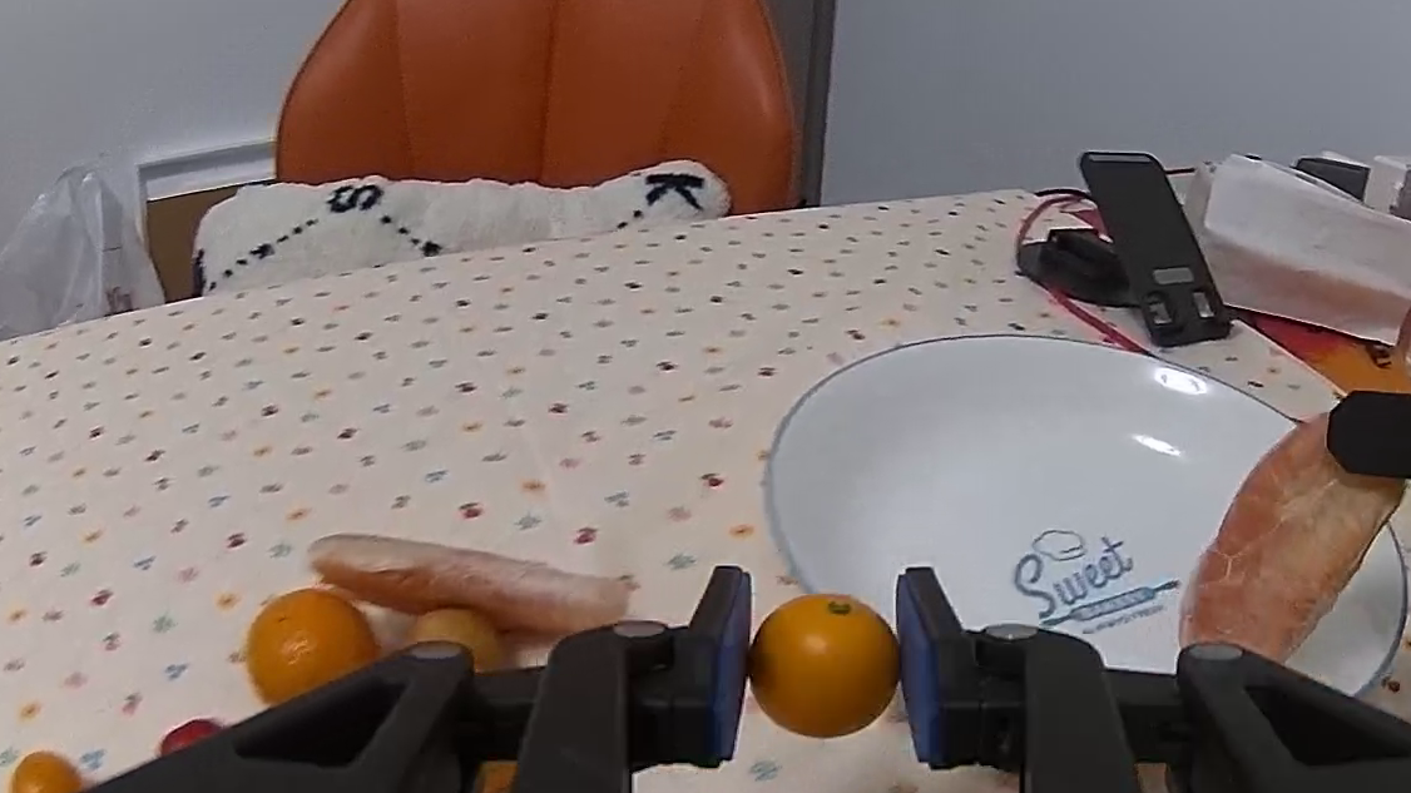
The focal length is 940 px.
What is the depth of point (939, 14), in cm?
151.7
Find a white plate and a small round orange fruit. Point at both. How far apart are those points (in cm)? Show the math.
White plate: at (1064, 484), depth ≈ 33.5 cm
Small round orange fruit: at (821, 659), depth ≈ 13.1 cm
Offset across the image ≈ 8.7 cm
Depth offset = 33.5 − 13.1 = 20.4 cm
Distance = √(offset across the image² + depth offset²) = √(8.7² + 20.4²) = 22.2 cm
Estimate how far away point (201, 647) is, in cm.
23.0
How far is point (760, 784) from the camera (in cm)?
22.1
